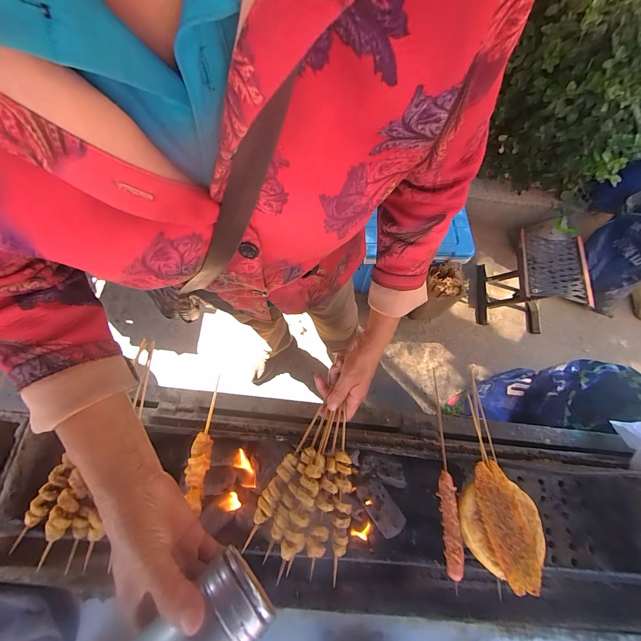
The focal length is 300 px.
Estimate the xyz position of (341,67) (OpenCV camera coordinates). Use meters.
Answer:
(0.011, -0.135, 0.159)

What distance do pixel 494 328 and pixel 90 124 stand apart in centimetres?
149.3

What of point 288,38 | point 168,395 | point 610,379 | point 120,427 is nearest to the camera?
point 288,38

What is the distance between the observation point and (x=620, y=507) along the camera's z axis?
1.622 feet

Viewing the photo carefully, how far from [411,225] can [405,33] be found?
22.7 centimetres

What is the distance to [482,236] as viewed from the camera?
1.452 meters

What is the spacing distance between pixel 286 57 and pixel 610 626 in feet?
2.290

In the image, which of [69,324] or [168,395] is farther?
[168,395]

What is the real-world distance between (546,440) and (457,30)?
85.2cm

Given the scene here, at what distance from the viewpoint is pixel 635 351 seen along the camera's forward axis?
1.250 meters

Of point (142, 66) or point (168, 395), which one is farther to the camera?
point (168, 395)

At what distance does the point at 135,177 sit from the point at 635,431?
0.955m

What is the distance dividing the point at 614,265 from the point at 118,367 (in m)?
1.670

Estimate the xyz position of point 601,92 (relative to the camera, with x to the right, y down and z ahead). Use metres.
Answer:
(0.838, -0.681, 0.890)

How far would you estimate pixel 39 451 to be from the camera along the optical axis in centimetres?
41.8

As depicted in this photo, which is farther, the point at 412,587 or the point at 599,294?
the point at 599,294

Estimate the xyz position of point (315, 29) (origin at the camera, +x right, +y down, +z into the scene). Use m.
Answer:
(-0.002, -0.102, 0.105)

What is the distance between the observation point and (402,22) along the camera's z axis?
0.489ft

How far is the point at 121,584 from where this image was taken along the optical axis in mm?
222

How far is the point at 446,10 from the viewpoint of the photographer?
14.8 centimetres

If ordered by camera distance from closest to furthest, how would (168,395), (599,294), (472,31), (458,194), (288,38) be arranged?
(288,38), (472,31), (458,194), (168,395), (599,294)

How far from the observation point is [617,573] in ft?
1.427

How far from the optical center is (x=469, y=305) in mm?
1402
